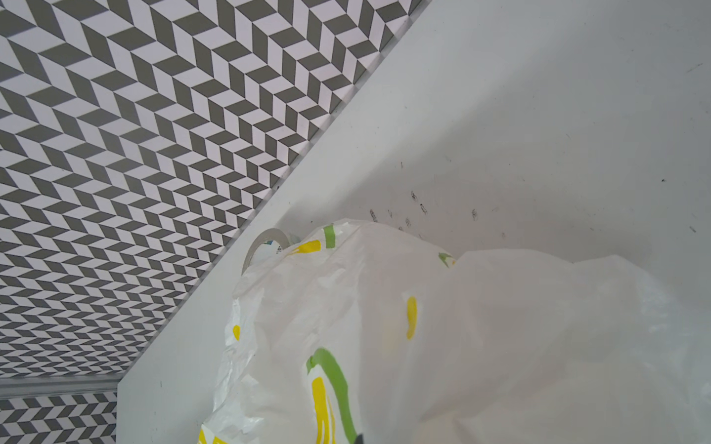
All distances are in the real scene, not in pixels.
Query: how far is it the spot at pixel (123, 107) to the spot at pixel (31, 330)
Result: I'd say 449 millimetres.
Query: How far away does the spot at pixel (11, 118) sit from the point where this was shot?
Result: It's roughly 349 millimetres from the lens.
Query: Report the depth value at the spot at pixel (632, 2).
Result: Estimated at 251 millimetres.
Query: Estimate the distance from the camera to the spot at pixel (326, 180).
Result: The spot at pixel (326, 180) sits about 420 millimetres away.
Query: What distance is the spot at pixel (700, 78) from the camera at?
Result: Depth: 213 millimetres.
Query: Determine whether the spot at pixel (588, 183) is positioned at a distance of less than 300 millimetres from the camera. (Y/N)
Result: Y
Query: how far away is the spot at pixel (31, 330) from the camera in this shot
Result: 549 millimetres or so.
Query: Can you tell how far the spot at pixel (123, 107) is from the camera?
Result: Estimated at 379 millimetres.
